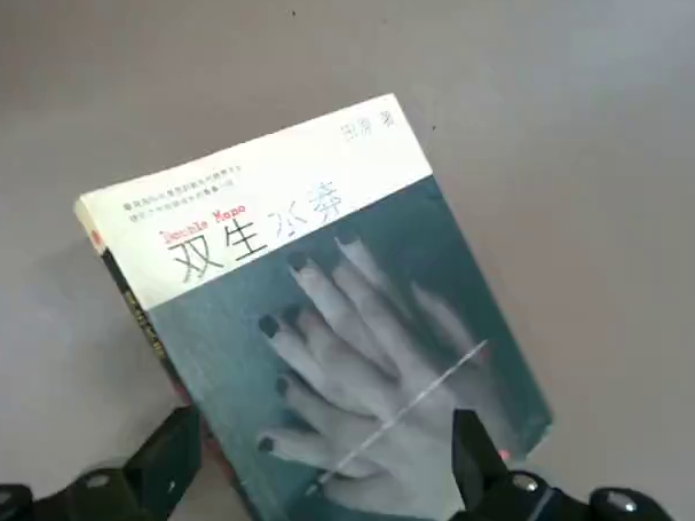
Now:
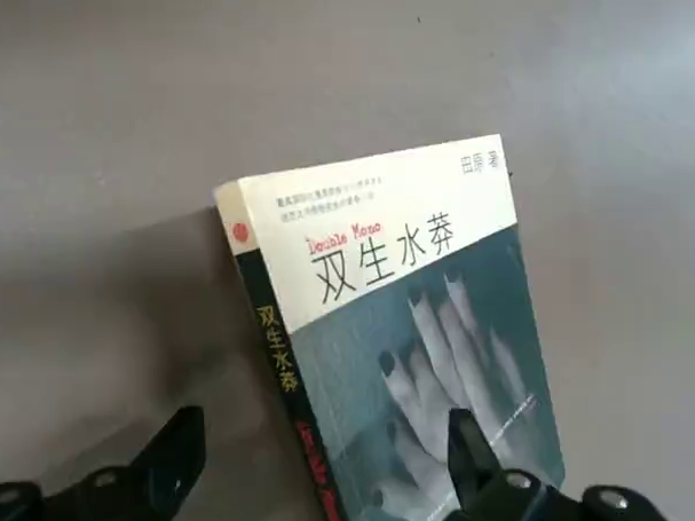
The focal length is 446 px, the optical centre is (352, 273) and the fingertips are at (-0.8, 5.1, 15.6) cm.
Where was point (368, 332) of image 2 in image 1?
[243, 301]
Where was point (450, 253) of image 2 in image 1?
[340, 217]
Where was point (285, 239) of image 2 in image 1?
[136, 236]
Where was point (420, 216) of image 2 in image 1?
[296, 190]
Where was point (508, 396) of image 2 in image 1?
[447, 344]
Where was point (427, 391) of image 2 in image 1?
[324, 346]
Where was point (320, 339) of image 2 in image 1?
[183, 312]
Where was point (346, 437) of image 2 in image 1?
[221, 393]
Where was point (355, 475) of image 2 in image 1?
[235, 425]
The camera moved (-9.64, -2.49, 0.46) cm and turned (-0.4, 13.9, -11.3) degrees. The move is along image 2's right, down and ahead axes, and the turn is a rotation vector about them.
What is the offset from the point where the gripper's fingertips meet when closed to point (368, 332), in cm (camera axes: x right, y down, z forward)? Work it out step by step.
Match in image 1: (243, 301)
Lens distortion: small
Corrected for the turn = (243, 301) rotated by (0.4, -13.9, 11.3) degrees = (116, 265)
Disparity in x = 116 - 368 = -252 px
Pixels from centre = 116 - 352 = -236 px
Depth = (focal length * move right - pixels from centre * move ahead) / disparity = (446 * (-9.64) - (-236) * 0.46) / (-252) = (-4299.44 - (-108.56)) / (-252) = -4190.88 / (-252) = 16.6 cm
Right of the camera = (x - centre x) * depth / focal length = (368 - 352) * 16.6 / 446 = 0.6 cm
Down from the camera = (y - centre y) * depth / focal length = (332 - 273) * 16.6 / 446 = 2.2 cm
Offset = (right, down, depth) - fingertips = (0.6, 2.2, 16.6) - (-0.8, 5.1, 15.6) = (1.4, -2.9, 1.0) cm
Would closing now pinch that exact spot? no
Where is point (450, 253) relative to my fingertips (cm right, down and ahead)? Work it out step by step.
Match in image 1: (340, 217)
Lens distortion: small
Corrected for the turn = (340, 217) rotated by (0.4, -13.9, 11.3) degrees = (242, 200)
Disparity in x = 242 - 450 = -208 px
Pixels from centre = 242 - 352 = -110 px
Depth = (focal length * move right - pixels from centre * move ahead) / disparity = (446 * (-9.64) - (-110) * 0.46) / (-208) = (-4299.44 - (-50.6)) / (-208) = -4248.84 / (-208) = 20.4 cm
Right of the camera = (x - centre x) * depth / focal length = (450 - 352) * 20.4 / 446 = 4.5 cm
Down from the camera = (y - centre y) * depth / focal length = (253 - 273) * 20.4 / 446 = -0.9 cm
Offset = (right, down, depth) - fingertips = (4.5, -0.9, 20.4) - (-0.8, 5.1, 15.6) = (5.3, -6.0, 4.8) cm
Would closing now pinch that exact spot? no
